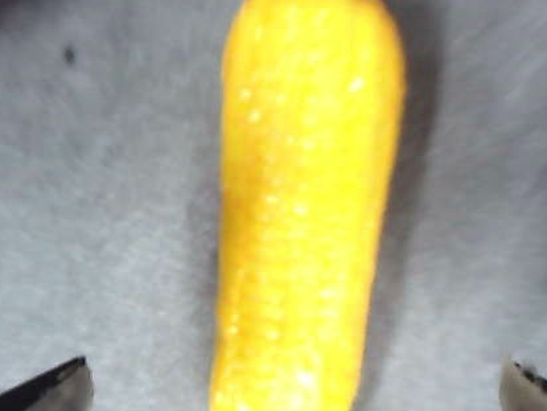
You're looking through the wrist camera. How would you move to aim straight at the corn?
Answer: 0.1 inches left and 1.0 inches up
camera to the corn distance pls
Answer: ~5.5 inches
